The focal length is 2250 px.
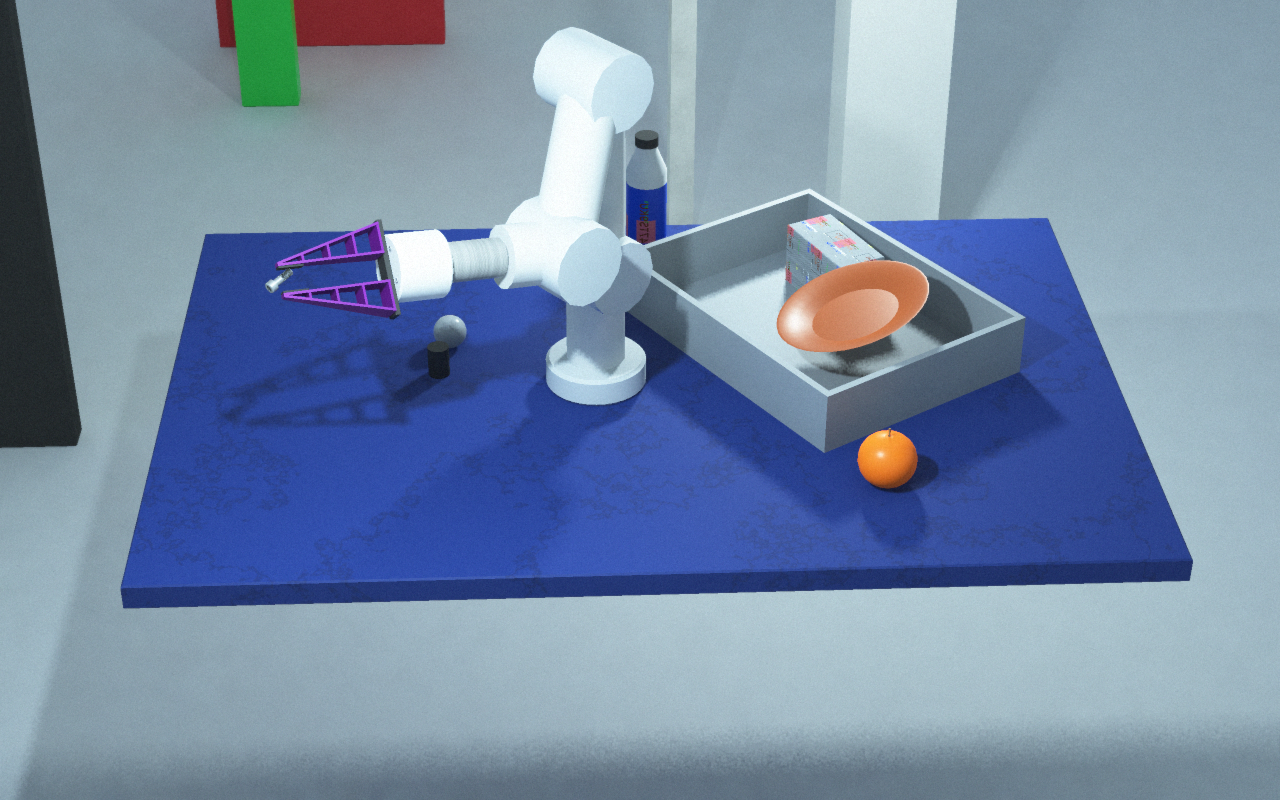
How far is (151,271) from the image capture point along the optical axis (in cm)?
423.7

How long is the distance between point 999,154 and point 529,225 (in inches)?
97.11

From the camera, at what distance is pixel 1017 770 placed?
3080 mm

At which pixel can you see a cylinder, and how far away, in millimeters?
(438, 359), 2644 millimeters

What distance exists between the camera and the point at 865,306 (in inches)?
104.50

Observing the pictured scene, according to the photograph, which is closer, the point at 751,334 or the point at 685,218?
the point at 751,334

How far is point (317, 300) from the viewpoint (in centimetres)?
227.1

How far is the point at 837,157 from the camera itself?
411.9 cm

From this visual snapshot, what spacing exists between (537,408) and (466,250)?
0.32 m

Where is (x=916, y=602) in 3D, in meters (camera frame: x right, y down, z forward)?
(0.417, 0.305, 3.394)

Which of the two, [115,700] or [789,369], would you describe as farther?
[115,700]

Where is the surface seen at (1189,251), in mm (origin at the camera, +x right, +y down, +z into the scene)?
(1054, -285, 4319)

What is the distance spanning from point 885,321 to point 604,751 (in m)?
0.83

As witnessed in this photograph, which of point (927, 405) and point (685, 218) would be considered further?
point (685, 218)

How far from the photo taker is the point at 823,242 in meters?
2.77

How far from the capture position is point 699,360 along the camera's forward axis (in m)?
2.69

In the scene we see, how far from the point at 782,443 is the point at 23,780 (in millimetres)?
1213

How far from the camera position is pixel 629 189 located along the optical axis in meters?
2.88
